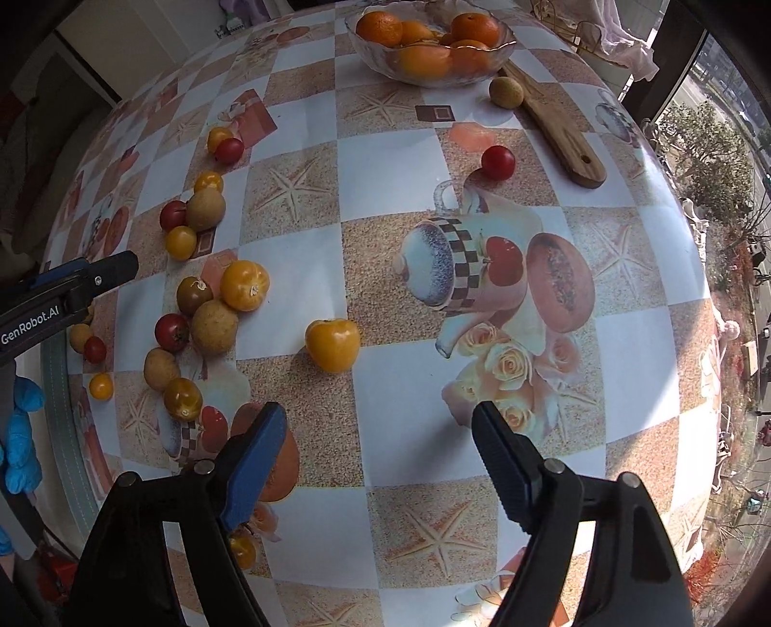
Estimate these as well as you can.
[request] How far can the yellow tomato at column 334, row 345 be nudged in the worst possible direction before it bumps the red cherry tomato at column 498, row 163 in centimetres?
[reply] ~10.7 centimeters.
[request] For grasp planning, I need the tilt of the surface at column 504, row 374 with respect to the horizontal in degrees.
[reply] ~0 deg.
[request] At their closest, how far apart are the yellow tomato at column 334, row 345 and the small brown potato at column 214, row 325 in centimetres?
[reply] ~4.1 centimeters.
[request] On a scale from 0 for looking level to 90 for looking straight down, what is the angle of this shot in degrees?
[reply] ~76 deg.
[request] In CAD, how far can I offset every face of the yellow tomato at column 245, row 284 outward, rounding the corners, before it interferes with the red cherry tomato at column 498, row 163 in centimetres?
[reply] ~12.6 centimeters.
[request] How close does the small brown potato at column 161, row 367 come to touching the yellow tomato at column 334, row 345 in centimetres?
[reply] ~8.4 centimeters.
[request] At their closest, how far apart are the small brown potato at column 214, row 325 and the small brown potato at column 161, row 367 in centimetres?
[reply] ~2.6 centimeters.
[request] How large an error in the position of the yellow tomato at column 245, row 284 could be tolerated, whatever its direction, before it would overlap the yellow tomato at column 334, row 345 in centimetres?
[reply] ~3.4 centimeters.
